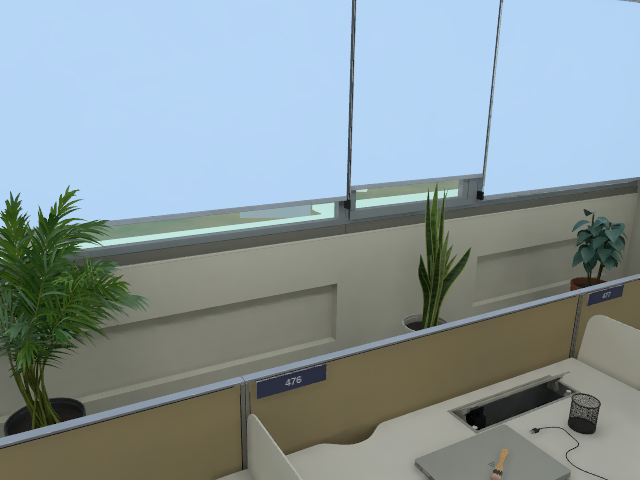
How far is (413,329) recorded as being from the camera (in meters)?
3.34

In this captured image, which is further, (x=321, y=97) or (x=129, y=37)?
(x=321, y=97)

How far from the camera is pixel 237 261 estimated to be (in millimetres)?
3036

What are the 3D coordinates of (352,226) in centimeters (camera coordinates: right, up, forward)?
(19.9, 8.3, 336.7)

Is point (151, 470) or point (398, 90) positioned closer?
point (151, 470)

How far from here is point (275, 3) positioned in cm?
275.4

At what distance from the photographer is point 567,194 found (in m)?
4.30

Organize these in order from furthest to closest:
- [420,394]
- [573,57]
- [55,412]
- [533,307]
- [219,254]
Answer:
[573,57], [219,254], [55,412], [533,307], [420,394]

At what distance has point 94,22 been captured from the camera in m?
2.39

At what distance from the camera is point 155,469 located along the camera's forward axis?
1.40 metres

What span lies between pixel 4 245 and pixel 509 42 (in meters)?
3.12

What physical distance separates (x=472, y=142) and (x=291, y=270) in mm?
1488

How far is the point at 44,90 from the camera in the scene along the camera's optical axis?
2365 millimetres

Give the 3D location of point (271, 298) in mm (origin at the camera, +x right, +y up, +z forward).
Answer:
(-288, -348, 3274)

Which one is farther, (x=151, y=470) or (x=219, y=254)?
(x=219, y=254)

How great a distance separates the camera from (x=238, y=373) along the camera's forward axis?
127.05 inches

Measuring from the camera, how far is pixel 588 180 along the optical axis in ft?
14.18

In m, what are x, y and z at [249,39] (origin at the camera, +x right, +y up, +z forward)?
(-0.350, 0.996, 2.737)

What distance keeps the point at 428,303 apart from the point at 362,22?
1.63 m

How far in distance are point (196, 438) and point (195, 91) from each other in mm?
1775

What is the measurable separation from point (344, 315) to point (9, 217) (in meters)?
2.03

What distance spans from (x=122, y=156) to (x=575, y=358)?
2166 millimetres

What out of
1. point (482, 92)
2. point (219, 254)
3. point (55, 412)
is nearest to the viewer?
point (55, 412)
